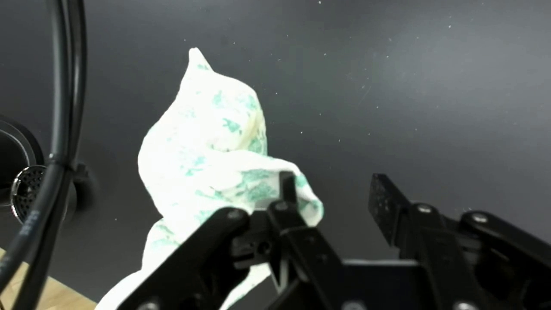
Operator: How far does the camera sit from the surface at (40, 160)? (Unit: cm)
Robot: 45.0 centimeters.
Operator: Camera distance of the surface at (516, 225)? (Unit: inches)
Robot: 13.6 inches.
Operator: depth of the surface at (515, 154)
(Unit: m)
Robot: 0.340 meters.
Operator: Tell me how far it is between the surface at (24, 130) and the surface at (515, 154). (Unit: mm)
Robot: 629 millimeters.
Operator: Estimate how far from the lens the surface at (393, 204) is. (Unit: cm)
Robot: 13.7 centimeters.
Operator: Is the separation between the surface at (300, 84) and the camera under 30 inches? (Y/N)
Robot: Y.
